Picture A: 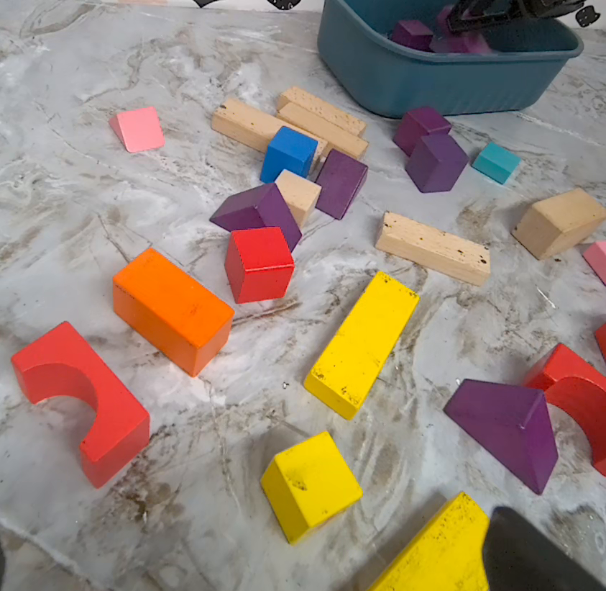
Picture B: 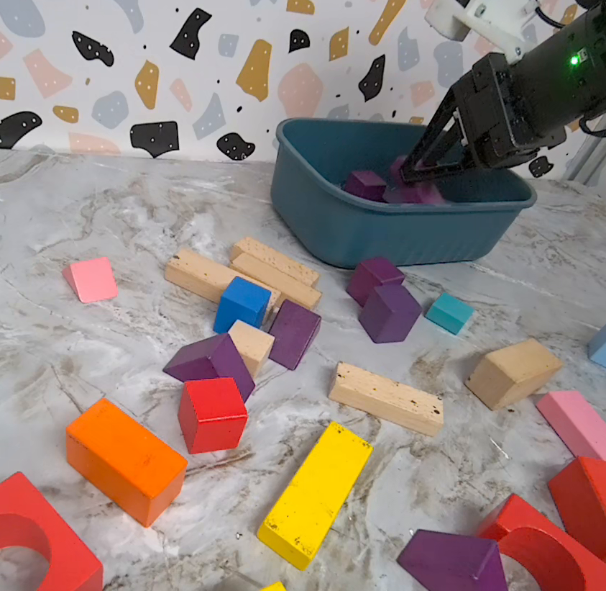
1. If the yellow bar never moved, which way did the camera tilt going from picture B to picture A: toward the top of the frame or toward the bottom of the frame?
toward the bottom of the frame
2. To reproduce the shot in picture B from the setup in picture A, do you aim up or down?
up
